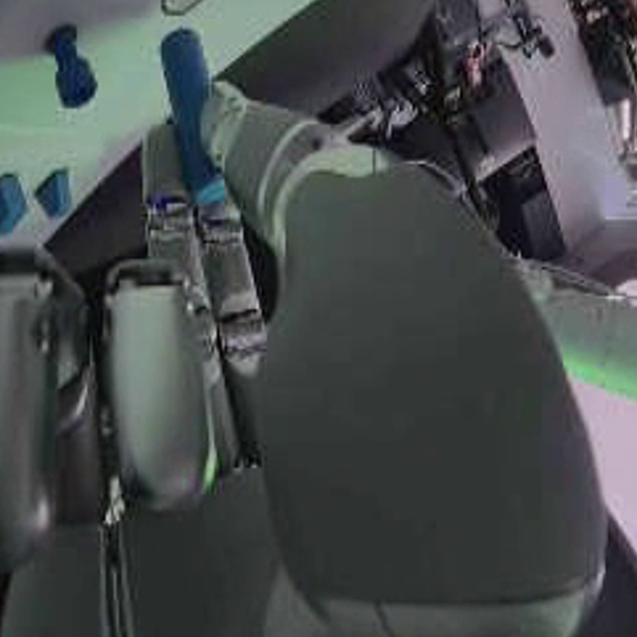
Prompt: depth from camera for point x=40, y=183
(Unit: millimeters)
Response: 156 millimetres.

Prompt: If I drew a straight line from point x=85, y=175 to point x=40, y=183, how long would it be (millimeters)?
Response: 50 millimetres.

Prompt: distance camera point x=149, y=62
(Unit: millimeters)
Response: 137 millimetres.

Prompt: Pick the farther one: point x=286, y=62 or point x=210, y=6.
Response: Point x=286, y=62.

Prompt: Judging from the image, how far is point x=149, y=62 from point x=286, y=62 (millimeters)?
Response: 169 millimetres.

